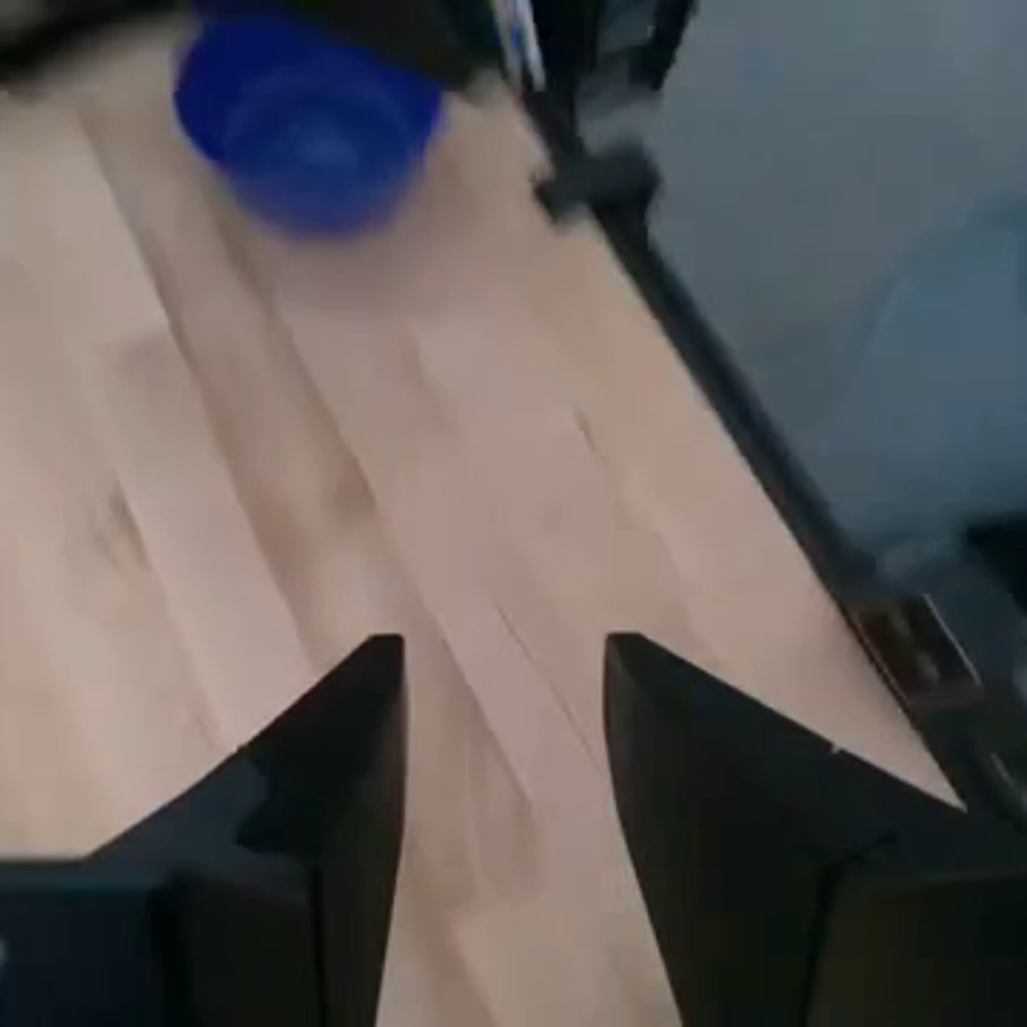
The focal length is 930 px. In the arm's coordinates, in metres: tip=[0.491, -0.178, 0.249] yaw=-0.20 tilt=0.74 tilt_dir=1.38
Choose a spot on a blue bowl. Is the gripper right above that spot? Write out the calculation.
Blue bowl: pixel (309, 118)
Spot straight below the gripper: (463, 828)
Offset right in the picture ≈ -0.066 m
Offset up in the picture ≈ 0.309 m
Picture right, in the arm's axes = (cos(yaw), sin(yaw)) = (cos(-0.20), sin(-0.20)) = (0.980, -0.199)
Picture up, in the arm's axes = (-sin(yaw), cos(yaw)) = (0.199, 0.980)
Move = offset right × picture right + offset up × picture up = -0.066 × (0.980, -0.199) + 0.309 × (0.199, 0.980) = (-0.003, 0.316) m
Goal = tip + move = (0.491, -0.178) + (-0.003, 0.316) = (0.488, 0.138) m
Length of the move = √((-0.003)² + 0.316²) = 0.316 m
Lined up (within 0.02 m)? 0.316 ≥ 0.02, so no
